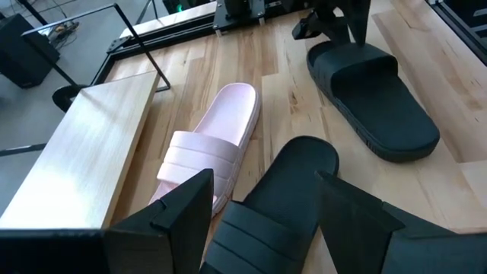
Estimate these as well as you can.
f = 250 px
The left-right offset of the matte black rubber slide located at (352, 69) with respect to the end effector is 0.137 m to the right.
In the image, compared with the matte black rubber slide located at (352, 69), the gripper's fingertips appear lower.
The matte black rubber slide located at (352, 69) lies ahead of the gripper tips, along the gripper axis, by 0.255 m.
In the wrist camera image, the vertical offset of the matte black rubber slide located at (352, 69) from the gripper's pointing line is 0.030 m up.
